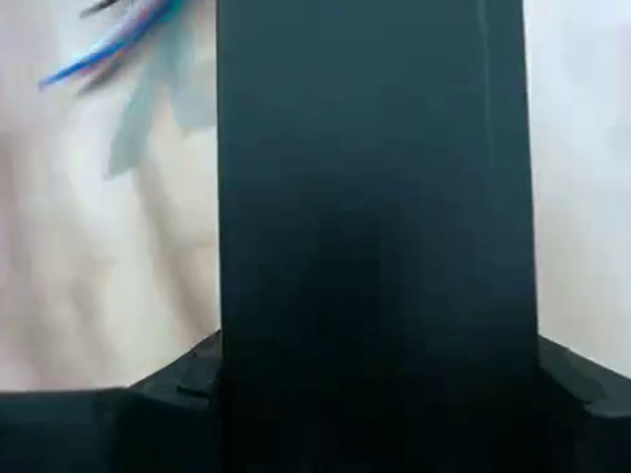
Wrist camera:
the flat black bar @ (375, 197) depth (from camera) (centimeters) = 7.0
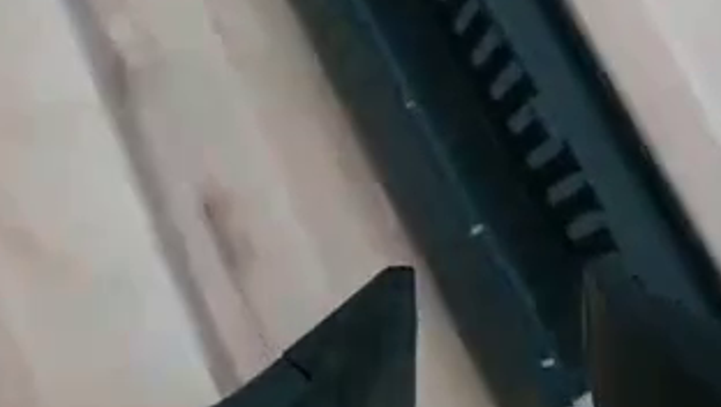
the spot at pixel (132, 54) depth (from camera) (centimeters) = 25.6
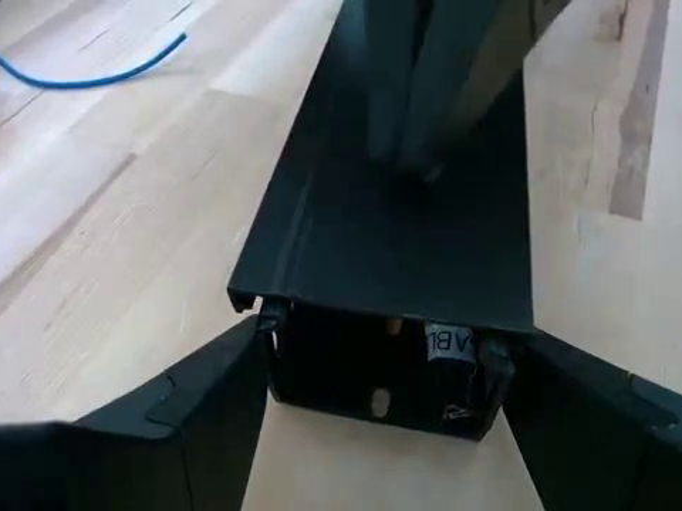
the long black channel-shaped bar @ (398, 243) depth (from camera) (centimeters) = 9.2
